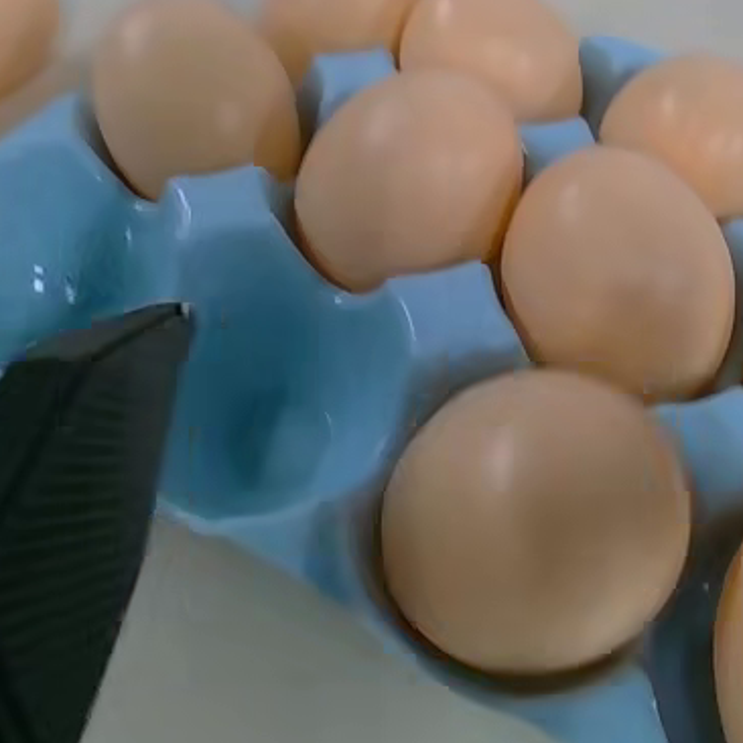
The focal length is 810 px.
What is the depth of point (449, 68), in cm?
16.9
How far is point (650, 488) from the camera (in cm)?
11.0
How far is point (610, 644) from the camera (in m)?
0.105
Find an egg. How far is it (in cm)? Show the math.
Position in the image: (536, 498)
Opposite edges: (380, 522), (689, 522)
Span in the image = 689 - 380 = 309 px
Physical span ≈ 4.4 cm
Distance from the camera = focal length · physical span / span in the image = 810 · 4.4 / 309 = 11.5 cm
